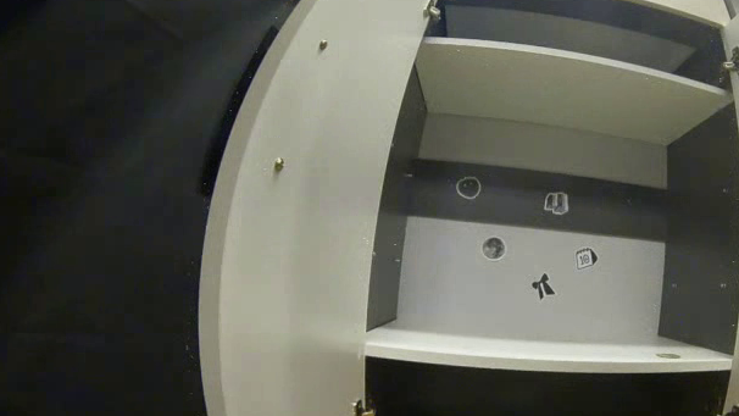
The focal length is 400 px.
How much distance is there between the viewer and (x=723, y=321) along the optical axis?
12.18 inches

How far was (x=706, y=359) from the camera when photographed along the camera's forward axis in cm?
27.1

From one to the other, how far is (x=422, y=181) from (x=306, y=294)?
0.463m

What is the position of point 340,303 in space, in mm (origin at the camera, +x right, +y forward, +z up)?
(-27, 320, -87)

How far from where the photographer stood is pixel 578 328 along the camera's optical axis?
550 mm

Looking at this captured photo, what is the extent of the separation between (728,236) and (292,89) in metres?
0.519

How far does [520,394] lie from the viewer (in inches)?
20.77

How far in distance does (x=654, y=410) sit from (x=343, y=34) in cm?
71.4

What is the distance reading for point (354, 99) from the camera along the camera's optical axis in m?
0.309

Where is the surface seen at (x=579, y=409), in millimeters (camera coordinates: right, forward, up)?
(321, 489, -378)

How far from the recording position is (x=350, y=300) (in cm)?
34.1

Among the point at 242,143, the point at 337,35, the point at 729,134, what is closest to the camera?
the point at 242,143

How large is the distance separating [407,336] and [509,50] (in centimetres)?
44.7

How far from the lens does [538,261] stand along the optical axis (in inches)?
23.44

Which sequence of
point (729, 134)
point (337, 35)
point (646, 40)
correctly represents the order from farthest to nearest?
1. point (646, 40)
2. point (729, 134)
3. point (337, 35)

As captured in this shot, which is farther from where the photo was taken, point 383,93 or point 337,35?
point 383,93

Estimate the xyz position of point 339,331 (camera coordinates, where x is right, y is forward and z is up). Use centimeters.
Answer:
(-3.0, 31.5, -11.3)

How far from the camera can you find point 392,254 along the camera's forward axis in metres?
0.577

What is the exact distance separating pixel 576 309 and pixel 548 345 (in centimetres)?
18.5

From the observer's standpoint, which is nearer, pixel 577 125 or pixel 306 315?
pixel 306 315

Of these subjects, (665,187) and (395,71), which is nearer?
(395,71)

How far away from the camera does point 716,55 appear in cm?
38.6

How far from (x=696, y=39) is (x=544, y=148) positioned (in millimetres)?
362
